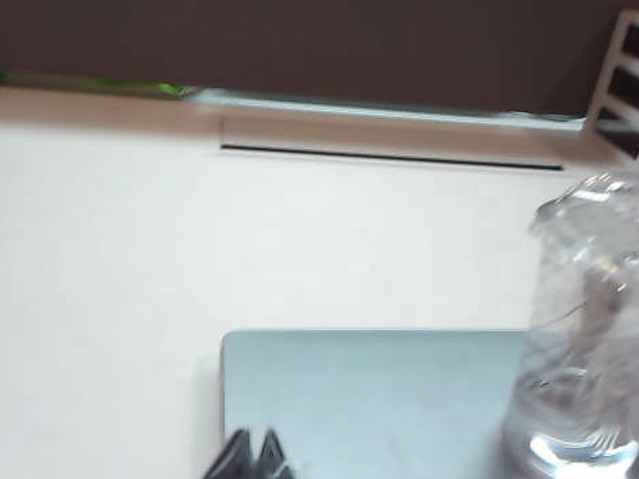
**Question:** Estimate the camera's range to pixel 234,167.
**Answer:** 22.3 inches or so.

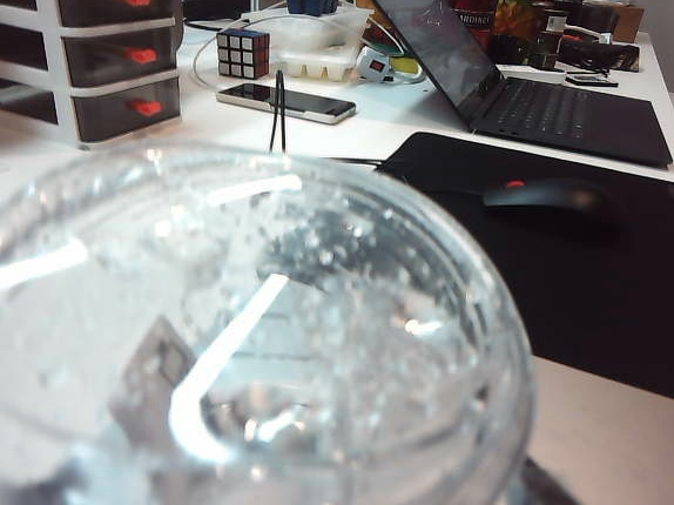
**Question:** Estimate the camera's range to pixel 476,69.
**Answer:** 29.9 inches or so.

